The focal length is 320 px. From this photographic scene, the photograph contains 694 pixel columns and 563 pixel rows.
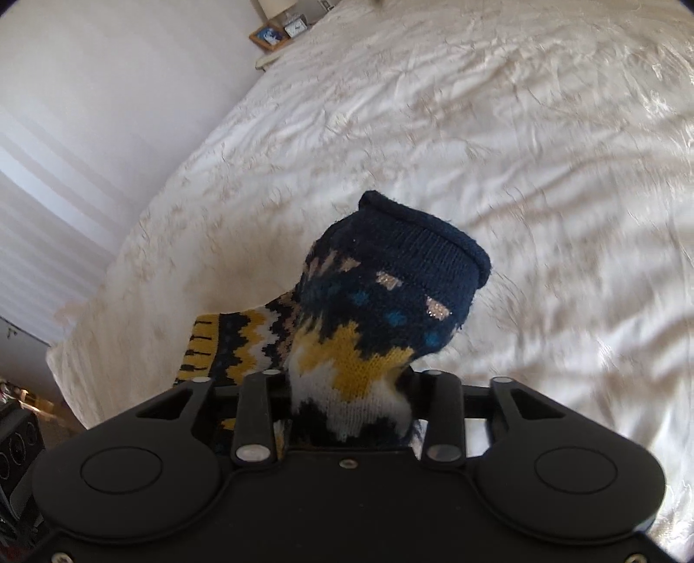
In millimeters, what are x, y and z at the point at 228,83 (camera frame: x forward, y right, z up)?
(1406, -656, 1086)

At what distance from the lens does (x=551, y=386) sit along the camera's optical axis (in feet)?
0.603

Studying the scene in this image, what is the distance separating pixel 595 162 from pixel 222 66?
178.8 cm

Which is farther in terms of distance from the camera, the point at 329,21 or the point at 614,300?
the point at 329,21

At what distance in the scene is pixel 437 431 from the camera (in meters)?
0.064

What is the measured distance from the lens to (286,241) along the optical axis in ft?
1.290

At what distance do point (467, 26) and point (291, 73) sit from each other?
1.615 ft

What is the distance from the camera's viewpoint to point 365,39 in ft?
2.162

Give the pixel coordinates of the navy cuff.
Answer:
(427, 256)

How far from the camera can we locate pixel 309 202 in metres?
0.407

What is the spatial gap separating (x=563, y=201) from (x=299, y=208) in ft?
1.020

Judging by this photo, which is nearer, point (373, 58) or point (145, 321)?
point (145, 321)

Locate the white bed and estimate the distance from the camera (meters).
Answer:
(520, 129), 0.291 meters

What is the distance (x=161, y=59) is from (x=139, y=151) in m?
0.496

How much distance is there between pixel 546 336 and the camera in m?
0.201

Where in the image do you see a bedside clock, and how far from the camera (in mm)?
[296, 27], 1313 mm

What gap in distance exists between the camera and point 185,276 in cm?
48.6

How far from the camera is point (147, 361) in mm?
437

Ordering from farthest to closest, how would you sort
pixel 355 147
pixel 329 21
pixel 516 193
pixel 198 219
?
pixel 329 21 > pixel 198 219 > pixel 355 147 > pixel 516 193

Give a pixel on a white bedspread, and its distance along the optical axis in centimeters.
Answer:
[477, 129], 32.4 centimeters

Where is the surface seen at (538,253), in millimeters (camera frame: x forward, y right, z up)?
(231, 153, 25)
